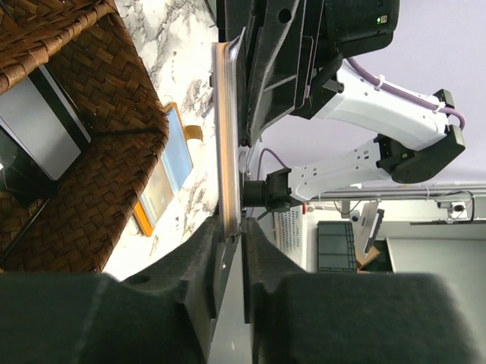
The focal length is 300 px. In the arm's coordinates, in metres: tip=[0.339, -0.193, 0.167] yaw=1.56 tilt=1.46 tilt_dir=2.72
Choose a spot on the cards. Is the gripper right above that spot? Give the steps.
Cards: at (228, 136)
Going straight down, the gripper lands at: (8, 232)
Gap right in the image ~ -0.040 m (measured in the arm's xy plane; from this camera angle, the point appears right of the landing spot)
Gap up in the image ~ 0.028 m
Image right, in the arm's axes = (cos(yaw), sin(yaw)) = (cos(1.56), sin(1.56)) = (0.011, 1.000)
Image up, in the arm's axes = (-sin(yaw), cos(yaw)) = (-1.000, 0.011)
Move = gap right * image right + gap up * image up = -0.040 * (0.011, 1.000) + 0.028 * (-1.000, 0.011) = (-0.028, -0.040) m
Target = tip + move = (0.339, -0.193) + (-0.028, -0.040) = (0.311, -0.233) m
Length of the move = sqrt((-0.028)**2 + (-0.040)**2) = 0.049 m
Lined up (within 0.02 m)? 0.049 >= 0.02, so no
